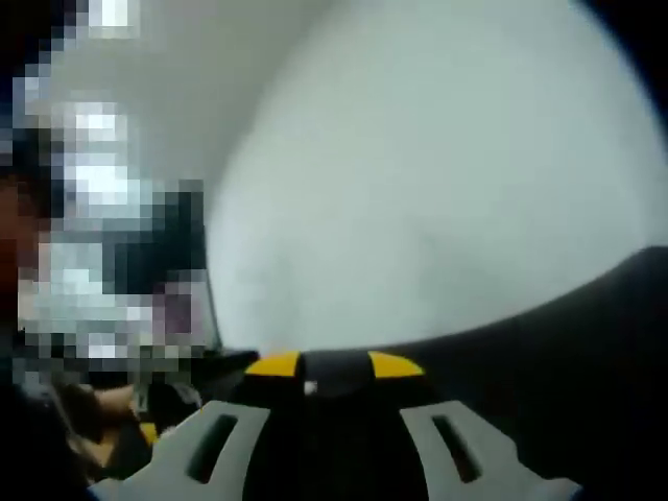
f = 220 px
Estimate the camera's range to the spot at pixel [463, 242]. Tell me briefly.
The spot at pixel [463, 242] is at a depth of 44.8 cm.
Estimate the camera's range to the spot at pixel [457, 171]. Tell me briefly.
The spot at pixel [457, 171] is at a depth of 44.1 cm.
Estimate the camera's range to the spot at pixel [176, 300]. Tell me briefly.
The spot at pixel [176, 300] is at a depth of 71.0 cm.
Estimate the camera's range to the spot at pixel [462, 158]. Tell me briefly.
The spot at pixel [462, 158] is at a depth of 42.6 cm.
